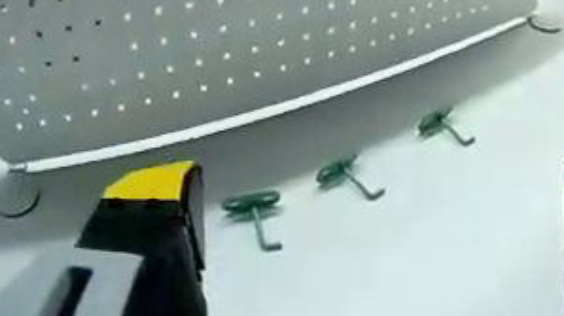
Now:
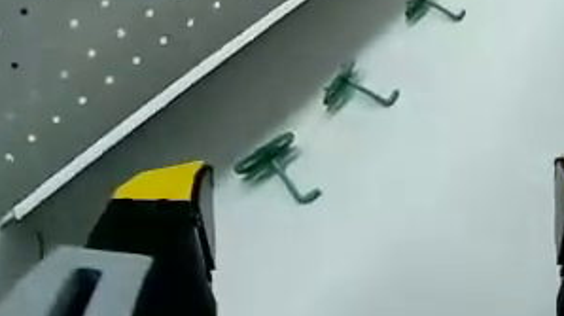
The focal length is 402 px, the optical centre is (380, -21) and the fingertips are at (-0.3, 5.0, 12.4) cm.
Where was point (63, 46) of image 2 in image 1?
[120, 60]
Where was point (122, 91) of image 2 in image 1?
[155, 114]
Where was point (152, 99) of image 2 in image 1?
[175, 131]
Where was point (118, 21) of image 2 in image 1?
[170, 59]
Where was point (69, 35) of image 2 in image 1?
[127, 53]
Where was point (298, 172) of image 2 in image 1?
[273, 226]
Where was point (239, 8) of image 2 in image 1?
[275, 83]
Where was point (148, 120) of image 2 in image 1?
[165, 146]
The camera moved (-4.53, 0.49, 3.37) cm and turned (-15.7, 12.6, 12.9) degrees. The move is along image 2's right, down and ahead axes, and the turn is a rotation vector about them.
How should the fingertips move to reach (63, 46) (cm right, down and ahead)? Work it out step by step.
Match in image 1: (120, 60)
Lens distortion: too large to triangulate
Depth ≈ 19.2 cm
Right of the camera ≈ -20.0 cm
Down from the camera ≈ 4.2 cm
From the fingertips = (right, down, depth) − fingertips = (-20.0, 4.2, 19.2) − (-0.3, 5.0, 12.4) = (-19.7, -0.8, 6.8) cm
Between the fingers? no
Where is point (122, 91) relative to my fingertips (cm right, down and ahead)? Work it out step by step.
Match in image 1: (155, 114)
Lens distortion: too large to triangulate
Depth ≈ 23.7 cm
Right of the camera ≈ -18.6 cm
Down from the camera ≈ 8.1 cm
From the fingertips = (right, down, depth) − fingertips = (-18.6, 8.1, 23.7) − (-0.3, 5.0, 12.4) = (-18.3, 3.1, 11.3) cm
Between the fingers? no
